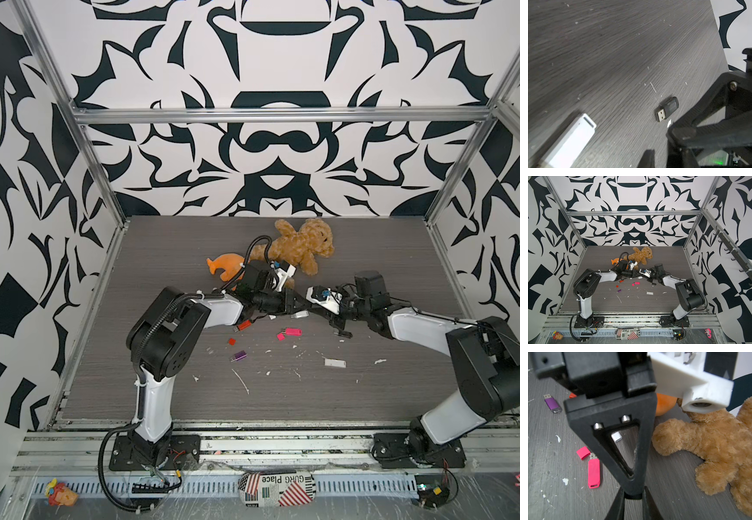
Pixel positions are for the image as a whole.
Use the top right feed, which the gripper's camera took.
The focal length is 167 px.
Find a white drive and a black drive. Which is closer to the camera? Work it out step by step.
White drive: pixel (566, 154), depth ≈ 11.5 cm
Black drive: pixel (666, 109), depth ≈ 22.9 cm
Compare the depths: 11.5 < 22.9
Closer to the camera: white drive
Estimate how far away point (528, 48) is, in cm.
11.3
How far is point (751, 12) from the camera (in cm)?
53.6
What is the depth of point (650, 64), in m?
0.223
